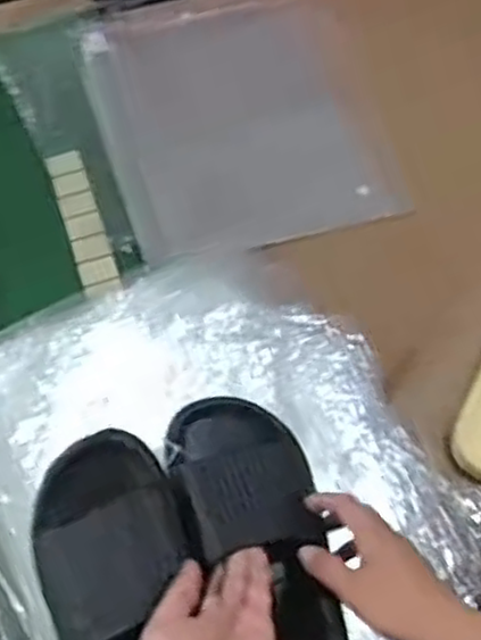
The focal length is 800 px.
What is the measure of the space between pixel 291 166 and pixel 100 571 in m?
0.515

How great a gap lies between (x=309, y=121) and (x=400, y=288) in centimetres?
22.1

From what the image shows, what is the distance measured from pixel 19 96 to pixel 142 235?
0.248m

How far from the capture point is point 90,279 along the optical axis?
0.838 m

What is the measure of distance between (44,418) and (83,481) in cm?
13.9

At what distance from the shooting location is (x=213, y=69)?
0.916 metres

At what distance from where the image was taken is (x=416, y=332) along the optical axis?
812 mm

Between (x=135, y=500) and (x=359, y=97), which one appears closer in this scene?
(x=135, y=500)

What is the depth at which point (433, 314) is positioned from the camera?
2.592 ft

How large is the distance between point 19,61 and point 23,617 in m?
0.634

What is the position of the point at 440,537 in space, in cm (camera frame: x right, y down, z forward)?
(18.0, 19.5, 72.2)

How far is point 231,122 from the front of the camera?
926 millimetres

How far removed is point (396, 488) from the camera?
716 mm

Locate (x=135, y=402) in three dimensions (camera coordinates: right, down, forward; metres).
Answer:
(-0.096, 0.076, 0.738)

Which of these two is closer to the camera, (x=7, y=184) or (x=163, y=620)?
(x=163, y=620)

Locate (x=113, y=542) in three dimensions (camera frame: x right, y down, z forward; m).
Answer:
(-0.089, 0.156, 0.567)

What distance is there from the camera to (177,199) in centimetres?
96.9

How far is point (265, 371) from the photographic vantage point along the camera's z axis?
76.0cm

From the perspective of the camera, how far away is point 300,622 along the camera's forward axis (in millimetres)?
593

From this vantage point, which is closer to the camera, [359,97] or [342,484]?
[342,484]

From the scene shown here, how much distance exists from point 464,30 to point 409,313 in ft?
1.966

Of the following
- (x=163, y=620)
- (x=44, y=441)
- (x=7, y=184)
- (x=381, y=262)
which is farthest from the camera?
(x=7, y=184)

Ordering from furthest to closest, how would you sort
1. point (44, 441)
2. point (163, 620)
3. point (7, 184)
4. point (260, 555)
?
point (7, 184) > point (44, 441) > point (260, 555) > point (163, 620)
